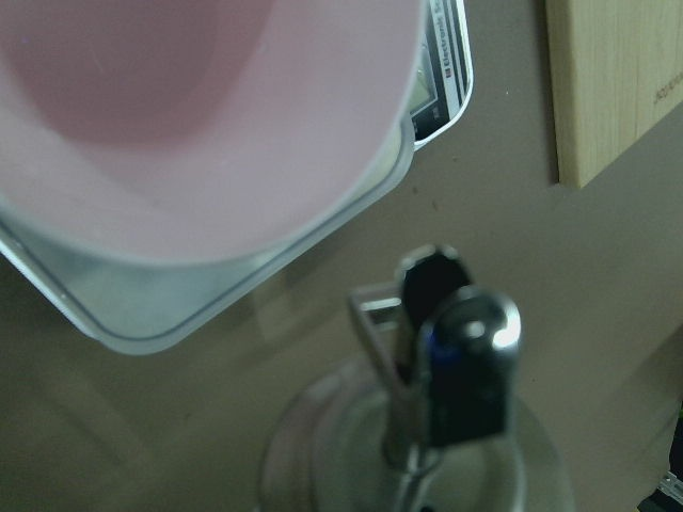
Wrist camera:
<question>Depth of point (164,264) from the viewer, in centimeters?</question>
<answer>7.7 centimeters</answer>
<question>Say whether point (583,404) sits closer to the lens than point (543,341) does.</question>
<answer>no</answer>
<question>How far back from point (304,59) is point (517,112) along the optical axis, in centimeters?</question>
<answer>19.0 centimeters</answer>
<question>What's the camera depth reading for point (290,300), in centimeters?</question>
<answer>26.1 centimeters</answer>
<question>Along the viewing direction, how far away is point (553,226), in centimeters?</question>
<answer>37.8 centimeters</answer>
